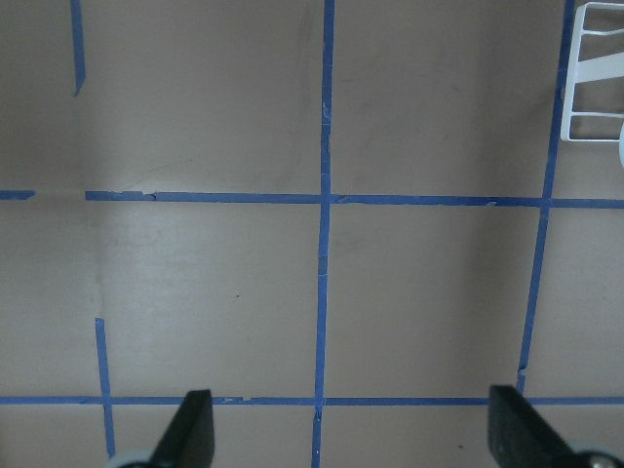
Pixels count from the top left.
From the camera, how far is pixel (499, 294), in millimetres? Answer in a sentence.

The z-distance from the camera to pixel (499, 294) is 508 millimetres.

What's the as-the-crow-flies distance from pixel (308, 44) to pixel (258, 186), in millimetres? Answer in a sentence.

The distance of pixel (308, 44) from pixel (258, 186) is about 150 millimetres.

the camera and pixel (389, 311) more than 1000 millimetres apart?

no

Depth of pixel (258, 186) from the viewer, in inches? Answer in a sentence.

Relative to the camera, pixel (258, 186) sits at a depth of 18.6 inches.

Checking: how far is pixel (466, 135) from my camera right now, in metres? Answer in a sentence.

Relative to the camera, pixel (466, 135) sits at a depth of 0.467 metres.

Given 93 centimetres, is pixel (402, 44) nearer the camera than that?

yes

